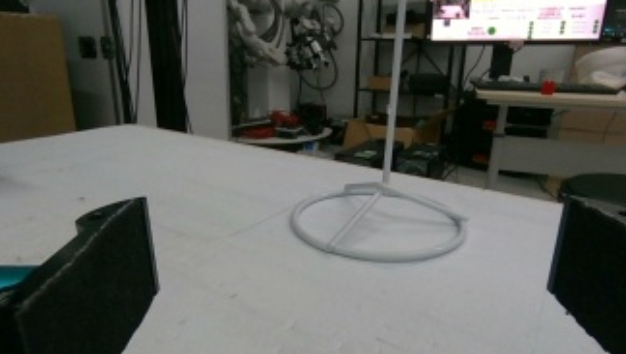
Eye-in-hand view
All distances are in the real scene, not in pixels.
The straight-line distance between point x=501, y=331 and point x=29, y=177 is 46.2 centimetres.
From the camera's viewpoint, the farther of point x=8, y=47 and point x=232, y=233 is point x=8, y=47.
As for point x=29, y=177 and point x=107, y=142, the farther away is point x=107, y=142.
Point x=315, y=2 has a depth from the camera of 353.1 centimetres.
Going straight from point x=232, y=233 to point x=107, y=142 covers 38.2 centimetres.
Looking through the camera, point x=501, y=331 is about 20.9 centimetres away.
